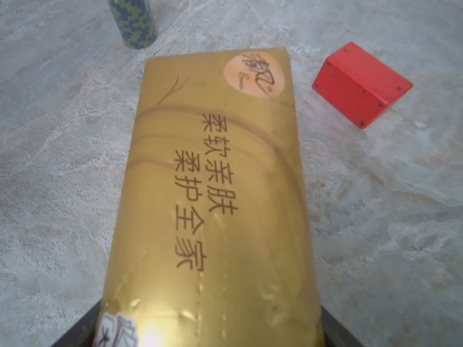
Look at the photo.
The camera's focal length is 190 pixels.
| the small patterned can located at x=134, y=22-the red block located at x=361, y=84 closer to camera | the red block |
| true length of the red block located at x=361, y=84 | 5.8 centimeters |
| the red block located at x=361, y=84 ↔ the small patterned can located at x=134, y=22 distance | 22.2 centimeters |
